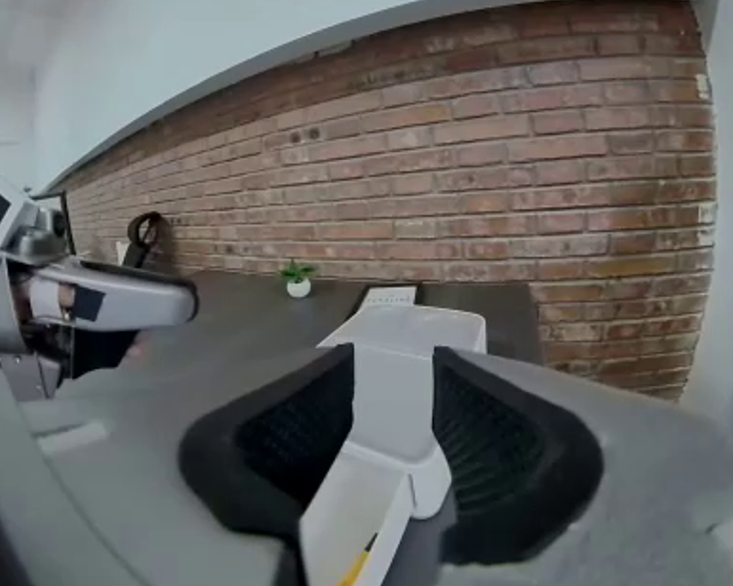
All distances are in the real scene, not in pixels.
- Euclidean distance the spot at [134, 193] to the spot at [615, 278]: 80.7 in
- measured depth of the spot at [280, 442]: 3.3 in
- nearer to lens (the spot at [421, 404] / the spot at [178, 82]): The spot at [421, 404]
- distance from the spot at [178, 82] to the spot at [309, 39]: 21.8 in
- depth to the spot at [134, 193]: 50.5 in
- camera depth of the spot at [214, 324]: 26.7 in
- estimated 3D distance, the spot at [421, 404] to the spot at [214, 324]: 22.4 in
